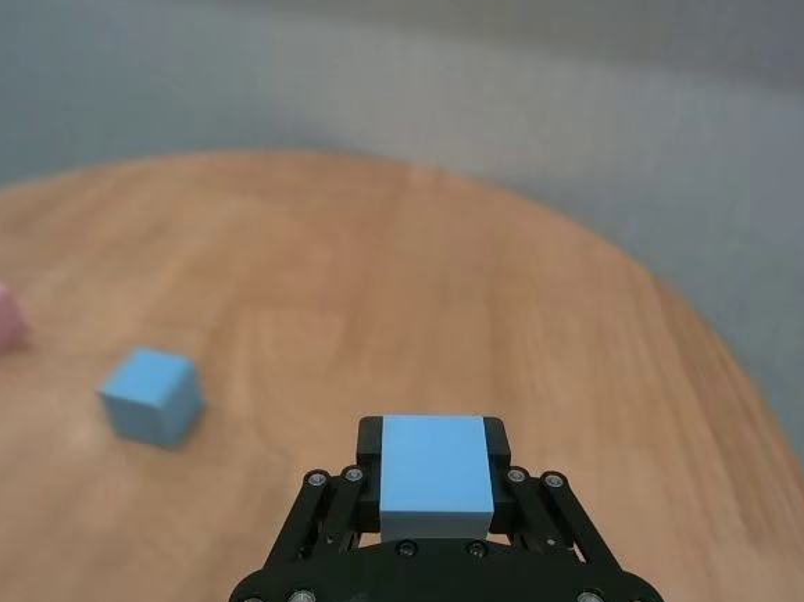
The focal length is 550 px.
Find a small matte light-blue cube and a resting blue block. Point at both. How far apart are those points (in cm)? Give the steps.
Small matte light-blue cube: pixel (152, 398), depth ≈ 23.7 cm
Resting blue block: pixel (436, 495), depth ≈ 13.4 cm
Difference in the image plane ≈ 11.6 cm
Depth difference = 23.7 − 13.4 = 10.3 cm
Straight-line distance = √(difference in the image plane² + depth difference²) = √(11.6² + 10.3²) = 15.5 cm
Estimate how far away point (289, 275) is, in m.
0.37
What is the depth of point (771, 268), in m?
0.44
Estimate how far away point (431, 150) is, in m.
0.51
